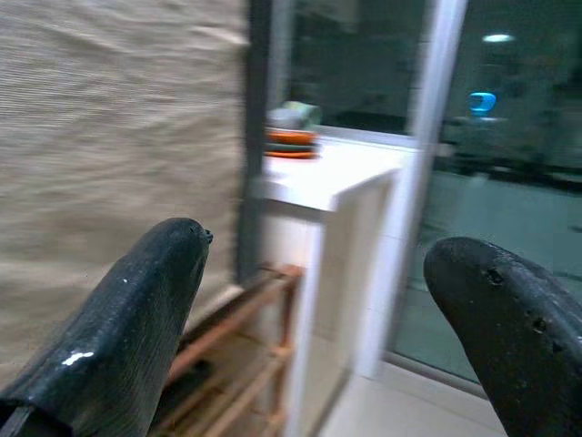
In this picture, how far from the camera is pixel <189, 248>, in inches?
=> 3.5
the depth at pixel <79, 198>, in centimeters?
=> 28.5
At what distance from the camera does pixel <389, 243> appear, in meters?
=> 1.022
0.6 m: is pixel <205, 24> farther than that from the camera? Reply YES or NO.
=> NO
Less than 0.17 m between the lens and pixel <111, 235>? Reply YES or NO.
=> NO
